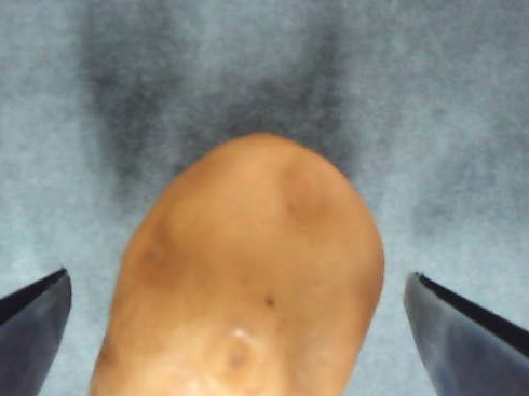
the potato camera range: 10 centimetres
